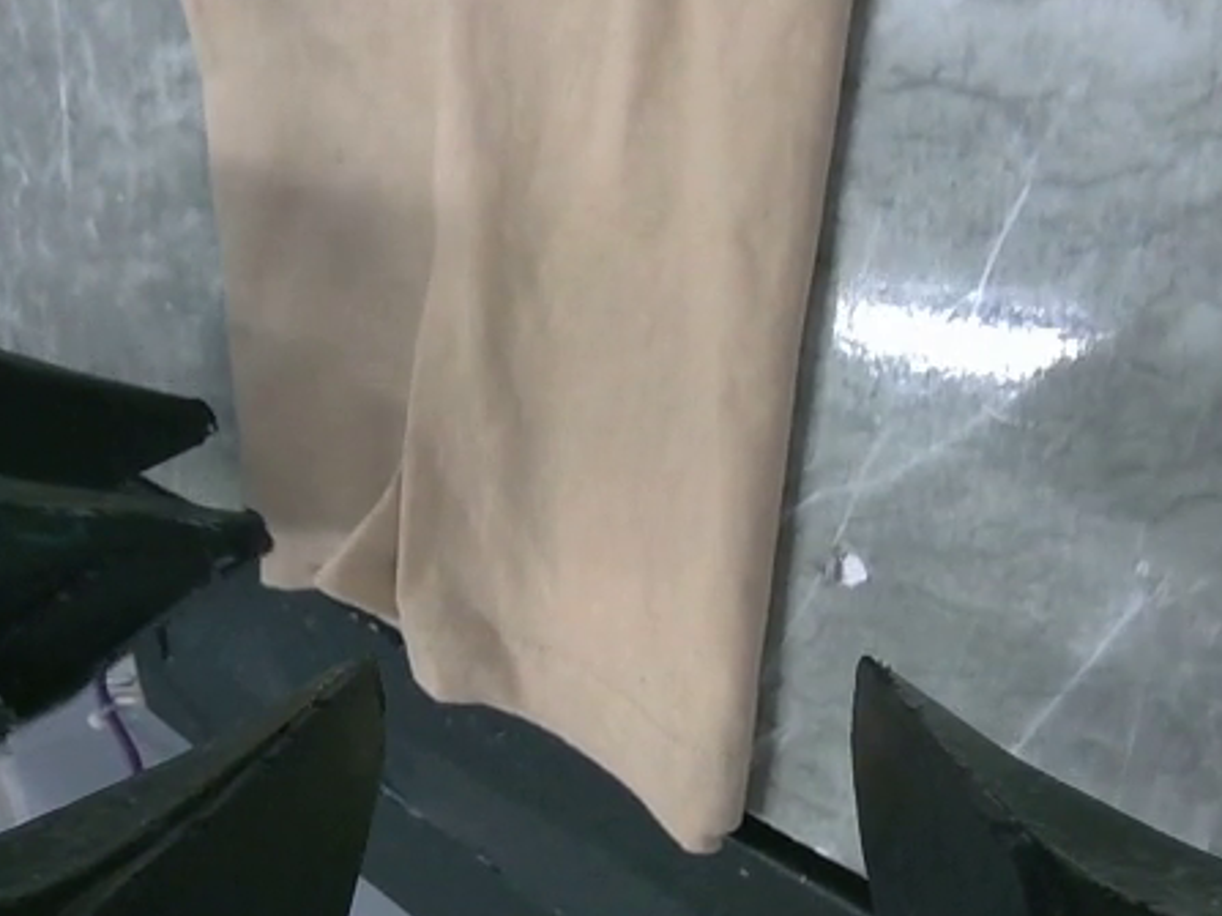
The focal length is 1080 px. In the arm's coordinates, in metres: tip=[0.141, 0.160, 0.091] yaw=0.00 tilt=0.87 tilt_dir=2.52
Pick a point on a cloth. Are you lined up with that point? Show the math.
Cloth: at (523, 135)
Spot straight below the gripper: (926, 527)
Offset right in the image ≈ -0.107 m
Offset up in the image ≈ 0.066 m
Image right, in the arm's axes = (cos(yaw), sin(yaw)) = (cos(0.00), sin(0.00)) = (1.000, 0.000)
Image up, in the arm's axes = (-sin(yaw), cos(yaw)) = (0.000, 1.000)
Move = offset right * image right + offset up * image up = -0.107 * (1.000, 0.000) + 0.066 * (0.000, 1.000) = (-0.107, 0.066) m
Target = tip + move = (0.141, 0.160) + (-0.107, 0.066) = (0.034, 0.226) m
Distance to move = sqrt((-0.107)^2 + 0.066^2) = 0.126 m
Lined up (within 0.02 m)? 0.126 >= 0.02, so no
